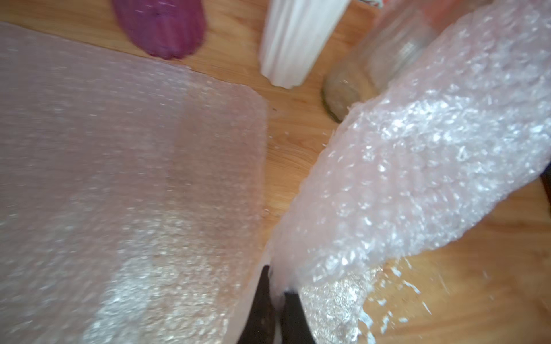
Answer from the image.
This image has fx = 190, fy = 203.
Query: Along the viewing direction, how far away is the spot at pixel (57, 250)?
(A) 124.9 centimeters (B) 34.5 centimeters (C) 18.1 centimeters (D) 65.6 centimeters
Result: C
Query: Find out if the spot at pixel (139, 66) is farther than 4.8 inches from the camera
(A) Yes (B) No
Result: A
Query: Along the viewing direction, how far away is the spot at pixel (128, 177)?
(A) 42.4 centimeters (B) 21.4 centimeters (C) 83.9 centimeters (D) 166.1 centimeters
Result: B
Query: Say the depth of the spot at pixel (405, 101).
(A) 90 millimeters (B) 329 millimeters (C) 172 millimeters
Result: A
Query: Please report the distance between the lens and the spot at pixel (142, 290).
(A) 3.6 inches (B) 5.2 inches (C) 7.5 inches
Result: C
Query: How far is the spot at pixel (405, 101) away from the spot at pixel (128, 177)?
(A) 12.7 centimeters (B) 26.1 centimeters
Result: B
